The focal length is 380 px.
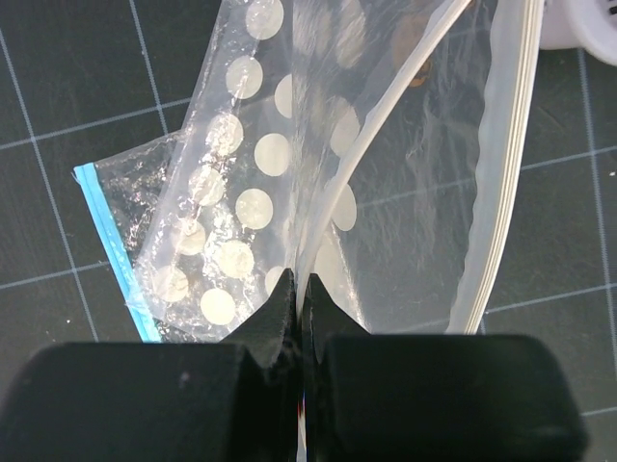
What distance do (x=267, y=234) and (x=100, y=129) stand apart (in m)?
0.15

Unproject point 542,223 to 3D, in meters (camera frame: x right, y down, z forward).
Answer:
(0.183, -0.007, 0.295)

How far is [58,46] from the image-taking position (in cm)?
28.2

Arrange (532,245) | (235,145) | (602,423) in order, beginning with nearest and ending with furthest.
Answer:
(235,145), (532,245), (602,423)

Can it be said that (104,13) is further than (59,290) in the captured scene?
No

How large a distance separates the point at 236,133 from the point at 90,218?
0.14 meters

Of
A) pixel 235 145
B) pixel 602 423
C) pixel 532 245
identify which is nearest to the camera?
pixel 235 145

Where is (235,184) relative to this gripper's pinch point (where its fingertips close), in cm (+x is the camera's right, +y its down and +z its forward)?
(-5.1, -5.4, 13.0)

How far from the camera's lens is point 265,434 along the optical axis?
5.4cm

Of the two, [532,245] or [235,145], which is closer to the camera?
[235,145]

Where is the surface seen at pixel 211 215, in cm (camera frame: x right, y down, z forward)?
(-7.3, -1.3, 28.3)

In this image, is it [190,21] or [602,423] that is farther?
[602,423]

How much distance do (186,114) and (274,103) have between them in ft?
0.23

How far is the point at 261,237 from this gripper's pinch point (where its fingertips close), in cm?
13.4

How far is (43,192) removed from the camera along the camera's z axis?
297 millimetres

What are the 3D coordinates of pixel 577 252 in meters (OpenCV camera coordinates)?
(0.214, 0.016, 0.298)

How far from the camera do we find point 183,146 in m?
0.29

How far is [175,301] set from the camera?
29.8 cm

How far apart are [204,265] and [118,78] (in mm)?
156

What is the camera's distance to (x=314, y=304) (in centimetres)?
10.5

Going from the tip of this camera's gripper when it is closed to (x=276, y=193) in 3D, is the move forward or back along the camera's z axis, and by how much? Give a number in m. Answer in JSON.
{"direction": "forward", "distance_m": 0.128}

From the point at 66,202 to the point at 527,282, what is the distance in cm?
37.5

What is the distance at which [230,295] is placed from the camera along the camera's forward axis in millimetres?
290

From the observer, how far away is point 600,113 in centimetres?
28.2

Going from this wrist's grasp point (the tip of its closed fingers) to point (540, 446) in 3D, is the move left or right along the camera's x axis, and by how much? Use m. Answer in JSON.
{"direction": "right", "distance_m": 0.021}

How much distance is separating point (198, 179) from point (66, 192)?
11.2 cm

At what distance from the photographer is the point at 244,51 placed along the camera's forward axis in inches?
10.74
